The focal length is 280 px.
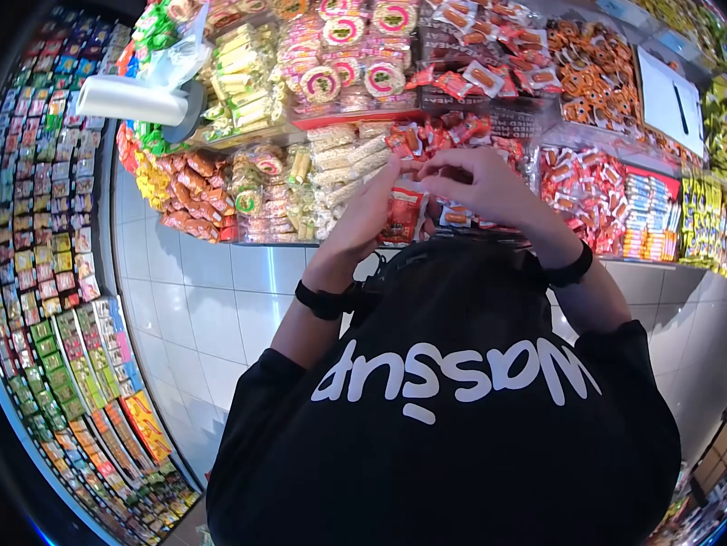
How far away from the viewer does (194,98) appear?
48.9 cm

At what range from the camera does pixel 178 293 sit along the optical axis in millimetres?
2043

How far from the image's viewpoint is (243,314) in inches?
74.07

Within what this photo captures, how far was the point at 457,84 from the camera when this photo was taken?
0.389m

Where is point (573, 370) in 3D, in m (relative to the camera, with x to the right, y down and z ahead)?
(0.183, 0.087, 0.184)

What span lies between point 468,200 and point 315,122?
448 millimetres

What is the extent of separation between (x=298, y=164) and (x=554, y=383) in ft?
2.362

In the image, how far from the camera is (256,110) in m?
0.499

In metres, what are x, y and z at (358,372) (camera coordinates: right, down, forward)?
(-0.005, 0.086, 0.232)

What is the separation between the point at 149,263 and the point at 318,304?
2.539 meters

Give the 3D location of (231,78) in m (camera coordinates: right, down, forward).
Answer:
(-0.294, -0.419, 0.449)

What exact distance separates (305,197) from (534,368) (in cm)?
70.2

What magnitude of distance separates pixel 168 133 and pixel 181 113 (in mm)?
74

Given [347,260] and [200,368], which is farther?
[200,368]

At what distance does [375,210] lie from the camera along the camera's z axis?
290 mm

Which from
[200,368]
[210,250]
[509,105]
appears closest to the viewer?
[509,105]

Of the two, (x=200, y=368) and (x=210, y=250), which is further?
(x=200, y=368)

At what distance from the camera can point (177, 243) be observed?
1864mm

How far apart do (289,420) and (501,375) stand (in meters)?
0.188

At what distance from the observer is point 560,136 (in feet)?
1.743

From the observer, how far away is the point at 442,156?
0.288 metres

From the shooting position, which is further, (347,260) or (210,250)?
(210,250)

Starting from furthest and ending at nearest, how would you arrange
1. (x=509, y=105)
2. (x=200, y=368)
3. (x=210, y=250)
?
(x=200, y=368) > (x=210, y=250) > (x=509, y=105)
